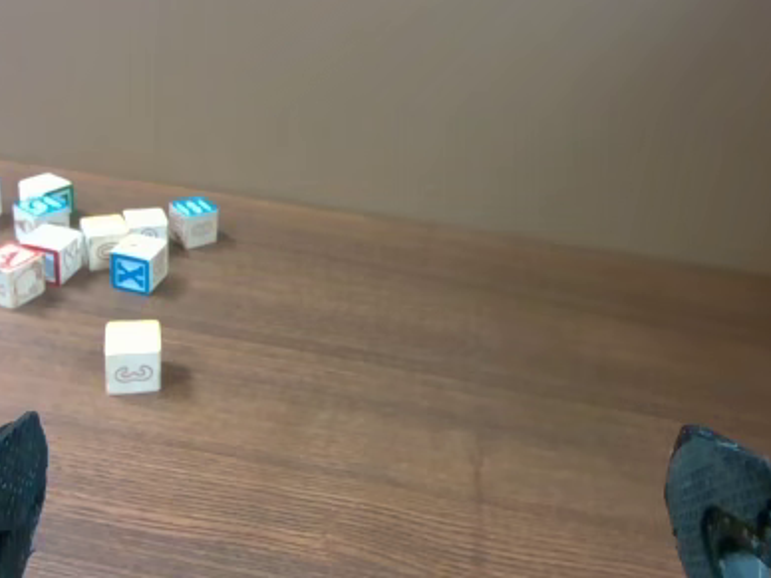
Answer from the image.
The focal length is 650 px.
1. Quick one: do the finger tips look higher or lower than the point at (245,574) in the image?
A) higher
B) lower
A)
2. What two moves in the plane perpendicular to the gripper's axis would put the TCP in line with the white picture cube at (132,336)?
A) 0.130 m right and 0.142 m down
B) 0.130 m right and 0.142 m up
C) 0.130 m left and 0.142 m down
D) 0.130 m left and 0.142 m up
C)
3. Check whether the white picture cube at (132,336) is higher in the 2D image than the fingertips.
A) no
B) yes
B)
